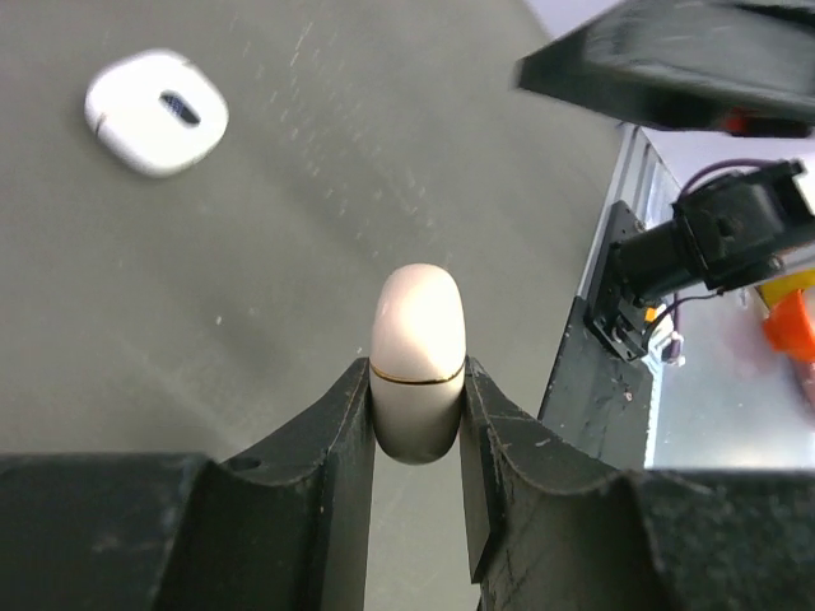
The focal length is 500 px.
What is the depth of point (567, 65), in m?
0.228
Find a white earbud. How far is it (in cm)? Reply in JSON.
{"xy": [420, 337], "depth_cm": 10.9}
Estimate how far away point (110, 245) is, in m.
0.199
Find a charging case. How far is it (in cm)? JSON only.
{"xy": [154, 108], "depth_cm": 20.5}
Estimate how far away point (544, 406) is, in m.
0.342
